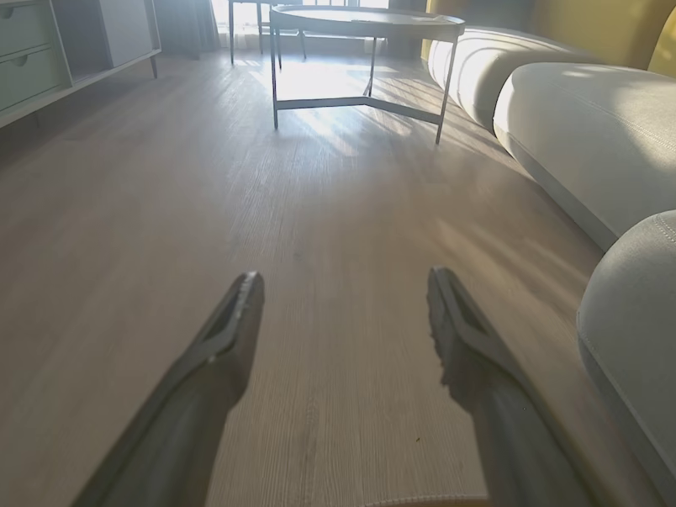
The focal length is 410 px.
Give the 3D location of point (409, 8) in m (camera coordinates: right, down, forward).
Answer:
(0.646, -2.224, 3.539)

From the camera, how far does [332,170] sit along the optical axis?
1470mm

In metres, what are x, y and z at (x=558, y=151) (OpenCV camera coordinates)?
(0.661, -0.306, 1.179)

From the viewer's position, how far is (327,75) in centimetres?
272.7

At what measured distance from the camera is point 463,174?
4.828ft

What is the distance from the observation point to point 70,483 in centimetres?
57.6

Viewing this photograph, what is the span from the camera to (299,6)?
1.766m

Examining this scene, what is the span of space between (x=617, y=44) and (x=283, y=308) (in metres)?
1.919

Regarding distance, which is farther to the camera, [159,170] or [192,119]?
[192,119]

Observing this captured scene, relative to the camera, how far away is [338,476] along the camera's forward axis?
1.956 ft

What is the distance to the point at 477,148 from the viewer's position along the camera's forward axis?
169.8 centimetres

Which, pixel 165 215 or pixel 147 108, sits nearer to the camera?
pixel 165 215

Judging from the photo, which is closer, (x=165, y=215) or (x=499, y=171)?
(x=165, y=215)

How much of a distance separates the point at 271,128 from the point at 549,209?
1.216 meters

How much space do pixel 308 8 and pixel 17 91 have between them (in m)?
1.167

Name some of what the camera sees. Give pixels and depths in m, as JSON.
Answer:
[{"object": "laundry basket", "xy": [402, 504], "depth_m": 0.415}]

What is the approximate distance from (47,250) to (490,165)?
4.760ft

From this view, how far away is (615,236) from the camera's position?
0.983 m
